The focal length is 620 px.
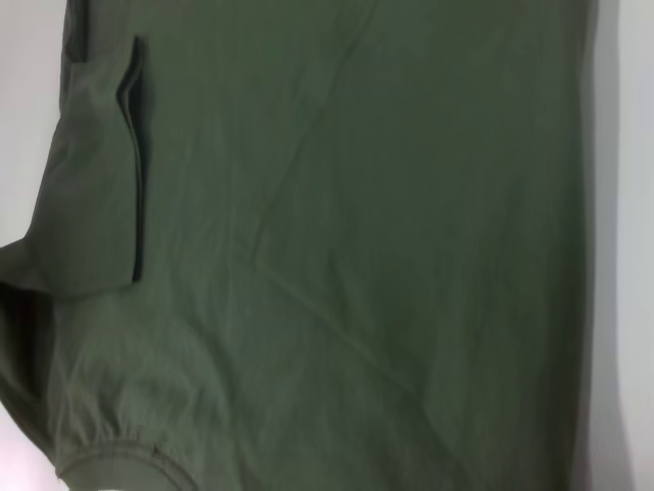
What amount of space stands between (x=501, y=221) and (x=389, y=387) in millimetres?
74

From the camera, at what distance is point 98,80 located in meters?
0.46

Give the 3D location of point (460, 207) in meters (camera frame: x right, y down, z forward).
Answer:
(0.047, -0.015, 0.228)

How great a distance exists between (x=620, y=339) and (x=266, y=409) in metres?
0.16

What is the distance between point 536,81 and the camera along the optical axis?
0.706ft

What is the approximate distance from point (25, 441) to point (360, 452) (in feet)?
1.13

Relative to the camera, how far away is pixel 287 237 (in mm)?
292

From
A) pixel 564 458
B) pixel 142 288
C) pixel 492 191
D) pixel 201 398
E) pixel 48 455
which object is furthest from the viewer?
pixel 48 455

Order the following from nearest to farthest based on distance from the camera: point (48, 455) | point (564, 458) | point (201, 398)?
point (564, 458), point (201, 398), point (48, 455)

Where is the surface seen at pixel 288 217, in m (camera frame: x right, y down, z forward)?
(-0.021, -0.014, 0.295)

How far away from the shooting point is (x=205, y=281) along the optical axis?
334mm

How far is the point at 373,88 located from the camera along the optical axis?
270 mm

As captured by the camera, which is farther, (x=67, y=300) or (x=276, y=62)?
(x=67, y=300)

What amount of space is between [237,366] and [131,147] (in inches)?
7.41

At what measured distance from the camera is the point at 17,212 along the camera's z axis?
574 mm

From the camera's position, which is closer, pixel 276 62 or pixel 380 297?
pixel 380 297

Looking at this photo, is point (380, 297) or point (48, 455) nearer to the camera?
point (380, 297)

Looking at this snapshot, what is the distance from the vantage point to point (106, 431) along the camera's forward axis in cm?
37.6

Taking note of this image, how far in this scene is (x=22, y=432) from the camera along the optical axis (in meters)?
0.48

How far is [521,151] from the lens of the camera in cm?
21.5

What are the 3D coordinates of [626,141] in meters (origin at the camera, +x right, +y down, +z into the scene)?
(0.091, -0.033, 0.194)

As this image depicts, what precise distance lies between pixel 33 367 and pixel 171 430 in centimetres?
20.2

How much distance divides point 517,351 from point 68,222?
0.36 meters
